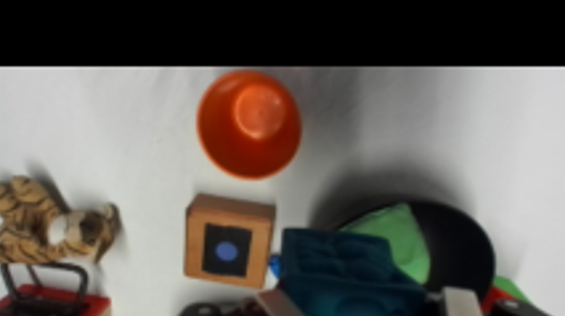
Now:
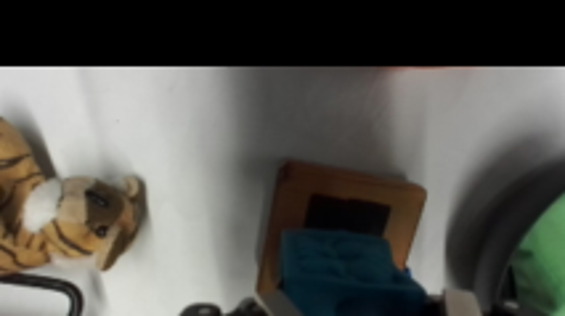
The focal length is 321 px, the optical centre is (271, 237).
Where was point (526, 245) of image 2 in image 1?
hidden
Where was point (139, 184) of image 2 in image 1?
[113, 209]
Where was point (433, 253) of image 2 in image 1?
hidden
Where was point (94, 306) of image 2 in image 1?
[97, 276]
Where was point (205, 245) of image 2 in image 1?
[158, 243]
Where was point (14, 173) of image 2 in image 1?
[41, 208]
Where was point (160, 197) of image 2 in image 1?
[127, 215]
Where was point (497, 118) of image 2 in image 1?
[328, 170]
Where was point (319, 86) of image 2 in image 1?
hidden
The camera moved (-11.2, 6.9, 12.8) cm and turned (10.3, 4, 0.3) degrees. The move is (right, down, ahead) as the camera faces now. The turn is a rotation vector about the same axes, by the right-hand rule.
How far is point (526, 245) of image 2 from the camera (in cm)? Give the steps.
In image 1: hidden, so can't triangulate
Estimated depth ~ 20.7 cm
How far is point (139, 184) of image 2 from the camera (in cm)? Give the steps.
In image 1: (113, 209)
Lens distortion: small
Corrected for the turn = (113, 209) rotated by (-10.3, -4, -0.3) degrees = (84, 268)
Shift in y = 268 - 184 = 84 px
Pixels from centre = 268 - 237 = 31 px
Depth = (focal length * move down - pixels from centre * move ahead) / shift = (321 * 6.9 - 31 * 12.8) / 84 = (2214.9 - 396.8) / 84 = 1818.1 / 84 = 21.6 cm
